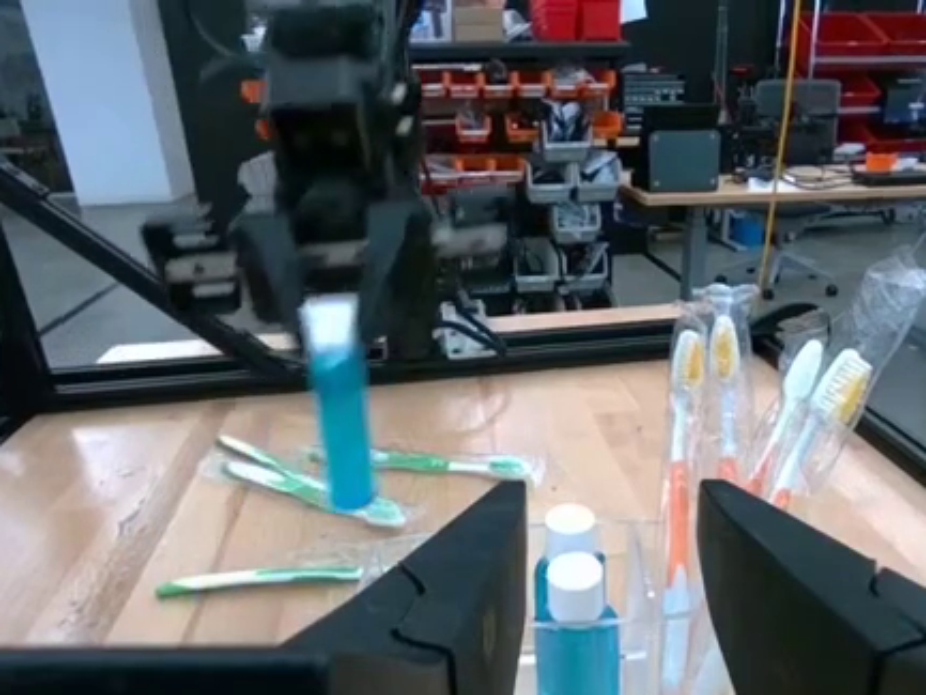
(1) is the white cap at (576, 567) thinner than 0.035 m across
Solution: Yes
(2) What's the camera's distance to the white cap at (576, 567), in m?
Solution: 0.283 m
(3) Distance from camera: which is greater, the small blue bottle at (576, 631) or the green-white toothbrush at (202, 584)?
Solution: The green-white toothbrush
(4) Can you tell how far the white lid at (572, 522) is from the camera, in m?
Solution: 0.305 m
